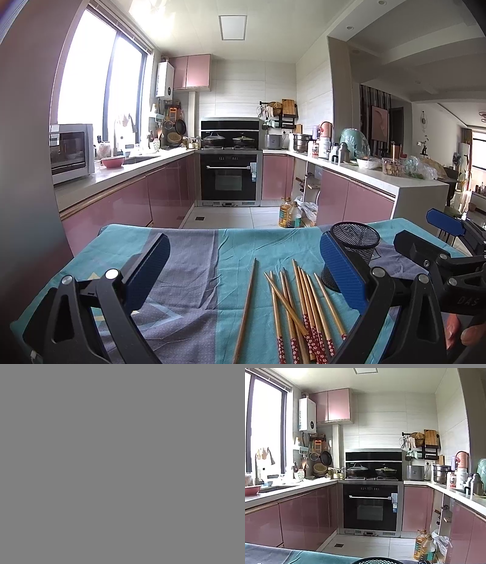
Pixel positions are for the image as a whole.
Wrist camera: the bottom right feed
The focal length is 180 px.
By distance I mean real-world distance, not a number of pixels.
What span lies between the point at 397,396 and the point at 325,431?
1.27 meters

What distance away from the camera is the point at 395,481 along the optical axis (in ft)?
7.44

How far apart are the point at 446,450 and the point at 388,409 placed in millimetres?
1062

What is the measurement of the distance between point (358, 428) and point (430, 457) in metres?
1.17

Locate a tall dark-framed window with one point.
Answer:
(245,424)

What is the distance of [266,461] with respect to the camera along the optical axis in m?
1.41

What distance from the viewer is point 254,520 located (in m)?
0.82

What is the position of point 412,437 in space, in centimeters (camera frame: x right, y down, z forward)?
(69.8, -44.2, 266.4)

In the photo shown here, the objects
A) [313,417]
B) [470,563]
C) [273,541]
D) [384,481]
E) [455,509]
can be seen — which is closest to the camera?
[470,563]

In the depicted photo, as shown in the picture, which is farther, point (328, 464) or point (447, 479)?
point (328, 464)

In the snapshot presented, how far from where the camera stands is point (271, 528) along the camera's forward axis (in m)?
0.97

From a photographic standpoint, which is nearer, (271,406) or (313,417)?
(271,406)

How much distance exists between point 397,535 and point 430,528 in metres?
0.51

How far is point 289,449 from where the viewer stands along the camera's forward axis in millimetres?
2270

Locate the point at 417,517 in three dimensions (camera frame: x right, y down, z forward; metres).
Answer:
(0.686, 0.635, 2.221)

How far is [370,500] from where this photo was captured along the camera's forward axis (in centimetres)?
231.2

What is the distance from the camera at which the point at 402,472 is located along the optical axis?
2.59 metres

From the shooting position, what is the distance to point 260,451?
1433mm
